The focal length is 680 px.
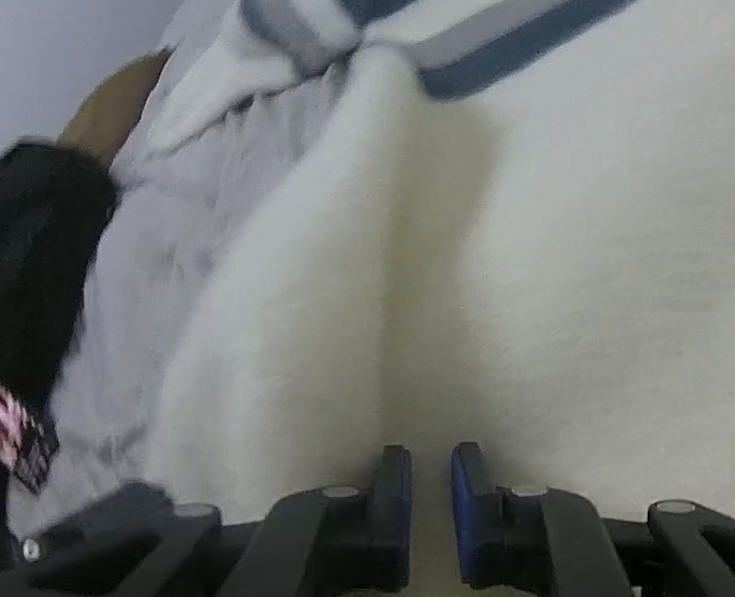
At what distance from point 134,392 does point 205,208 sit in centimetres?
15.2

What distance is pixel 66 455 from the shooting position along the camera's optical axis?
1.738 feet

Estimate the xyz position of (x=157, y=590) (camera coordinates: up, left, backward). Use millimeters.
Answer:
(-33, 24, -70)

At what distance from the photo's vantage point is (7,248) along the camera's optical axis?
66.7 centimetres

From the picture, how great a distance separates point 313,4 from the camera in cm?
38.2

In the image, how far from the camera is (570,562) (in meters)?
0.076

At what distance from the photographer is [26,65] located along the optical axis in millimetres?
1854

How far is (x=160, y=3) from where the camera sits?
209.4 centimetres

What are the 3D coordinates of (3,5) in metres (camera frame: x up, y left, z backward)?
(0.921, 1.161, -1.790)

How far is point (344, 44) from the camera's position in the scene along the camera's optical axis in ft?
1.248

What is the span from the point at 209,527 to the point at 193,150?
55.4 centimetres

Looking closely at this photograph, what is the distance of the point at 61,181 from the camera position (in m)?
0.732

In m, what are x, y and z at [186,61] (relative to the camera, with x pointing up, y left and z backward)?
(0.298, 0.230, -0.804)

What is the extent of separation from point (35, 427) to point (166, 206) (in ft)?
0.792

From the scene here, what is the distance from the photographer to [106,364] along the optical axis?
0.522 meters
